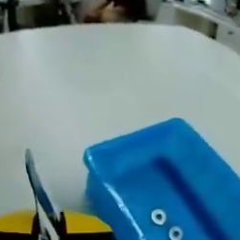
Which is the closer of the two, the blue container at (132, 143) or the surface at (117, 10)? Answer in a sentence.
Between the blue container at (132, 143) and the surface at (117, 10), the lens is nearest to the blue container at (132, 143).
Distance, the worktop at (122, 77) to the surface at (26, 127)? Answer in a sentence.
A straight line from the worktop at (122, 77) to the surface at (26, 127) would be 22.1 centimetres long.
Is the worktop at (122, 77) more distant from the camera than 55 centimetres? True or false?
false
Please tell me the depth of the surface at (204, 0) as seen from the camera. Answer in a sentence.
Along the camera's viewing axis, the surface at (204, 0) is 441.7 centimetres out.
How far would I have to move to get from the blue container at (132, 143) to the surface at (168, 200) in a straight line? Answer in a sentence.
The blue container at (132, 143) and the surface at (168, 200) are 7.4 centimetres apart.
